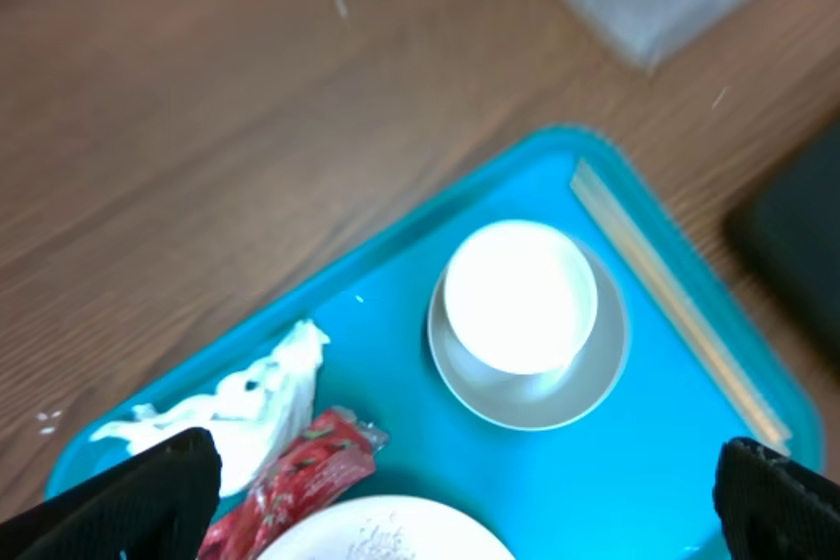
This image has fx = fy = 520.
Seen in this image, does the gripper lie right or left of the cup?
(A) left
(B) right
(A) left
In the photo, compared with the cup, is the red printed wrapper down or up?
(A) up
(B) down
(B) down
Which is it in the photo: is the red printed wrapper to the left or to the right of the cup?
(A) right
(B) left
(B) left
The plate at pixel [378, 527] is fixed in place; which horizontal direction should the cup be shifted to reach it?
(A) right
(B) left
(B) left
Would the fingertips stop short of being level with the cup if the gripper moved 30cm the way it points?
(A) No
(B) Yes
(A) No
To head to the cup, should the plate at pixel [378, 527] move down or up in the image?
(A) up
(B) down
(A) up
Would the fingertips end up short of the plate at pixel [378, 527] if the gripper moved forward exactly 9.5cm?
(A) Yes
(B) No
(A) Yes
